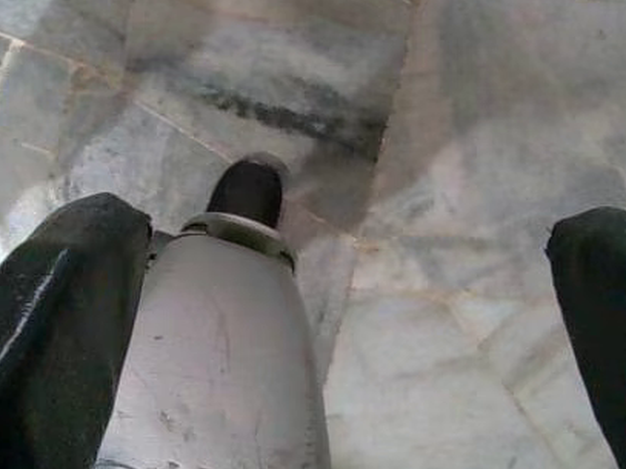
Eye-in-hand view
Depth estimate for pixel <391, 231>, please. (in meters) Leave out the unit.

0.65

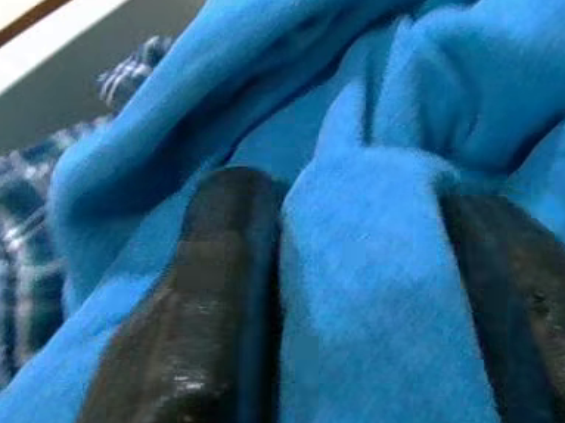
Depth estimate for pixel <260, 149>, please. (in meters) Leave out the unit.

0.12

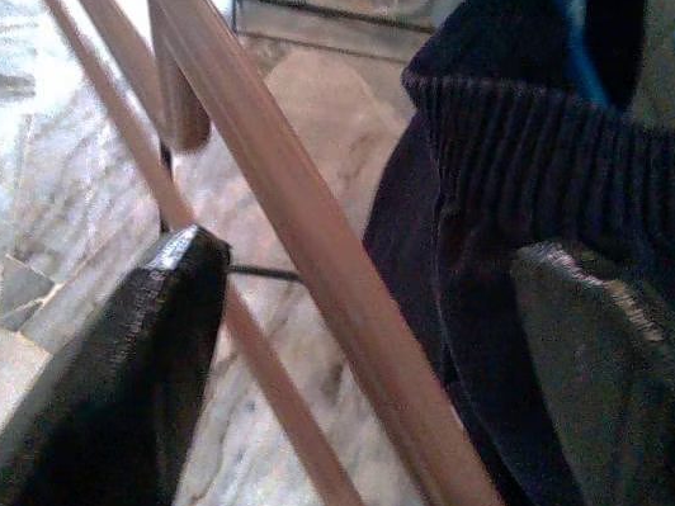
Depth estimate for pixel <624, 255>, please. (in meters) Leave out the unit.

0.10

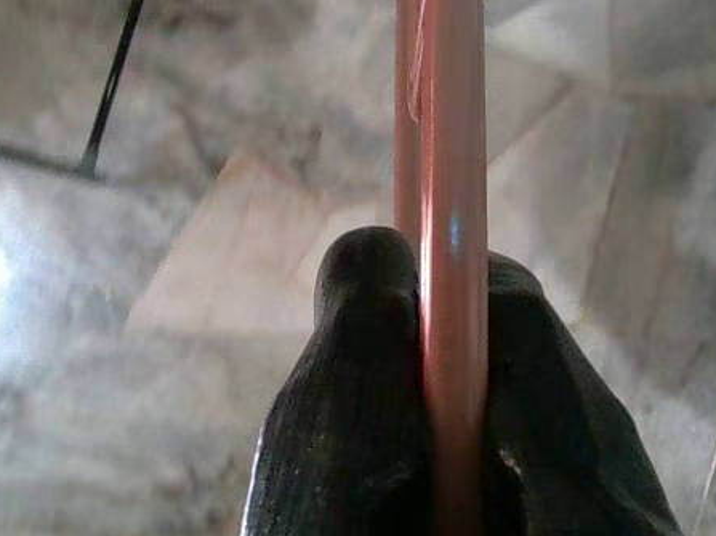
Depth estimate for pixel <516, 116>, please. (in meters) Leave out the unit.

0.78

